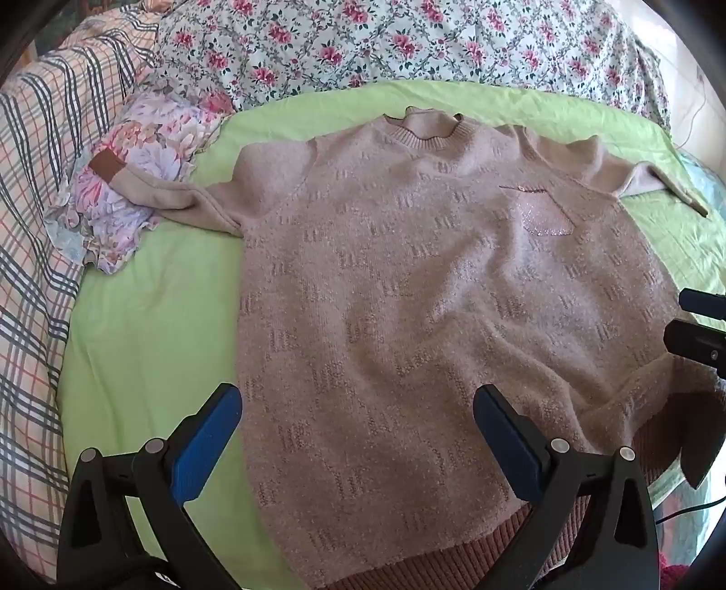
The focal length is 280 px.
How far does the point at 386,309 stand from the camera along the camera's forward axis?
211mm

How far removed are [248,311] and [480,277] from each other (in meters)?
0.199

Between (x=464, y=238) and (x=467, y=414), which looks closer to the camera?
(x=467, y=414)

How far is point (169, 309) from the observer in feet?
0.851

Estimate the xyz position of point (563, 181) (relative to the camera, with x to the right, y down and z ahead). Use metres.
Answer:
(0.268, -0.158, 0.266)

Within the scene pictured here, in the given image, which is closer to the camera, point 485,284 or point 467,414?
point 467,414

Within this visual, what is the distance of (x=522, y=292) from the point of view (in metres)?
0.190

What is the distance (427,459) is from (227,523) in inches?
6.21

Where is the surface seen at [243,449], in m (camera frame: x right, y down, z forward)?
(-0.078, 0.100, 0.159)

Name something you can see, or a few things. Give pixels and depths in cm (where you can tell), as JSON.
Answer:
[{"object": "pinkish-beige knit sweater", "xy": [408, 295], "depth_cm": 21.4}, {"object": "small crumpled floral garment", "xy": [135, 150]}, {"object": "flowered quilt", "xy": [408, 41]}, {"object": "green sheet", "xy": [145, 327], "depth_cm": 25.0}, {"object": "brown cuff", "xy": [106, 165]}, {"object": "plaid blanket", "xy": [36, 226]}]

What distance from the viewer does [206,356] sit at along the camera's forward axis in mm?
223

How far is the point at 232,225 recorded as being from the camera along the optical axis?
11.79 inches

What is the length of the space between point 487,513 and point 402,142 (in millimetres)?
400

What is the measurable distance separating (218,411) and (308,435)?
0.091m

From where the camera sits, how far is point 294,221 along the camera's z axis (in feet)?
0.957

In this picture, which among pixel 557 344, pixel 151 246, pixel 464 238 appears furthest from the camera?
pixel 151 246

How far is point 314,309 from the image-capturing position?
22.6cm

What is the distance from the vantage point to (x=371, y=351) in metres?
0.192
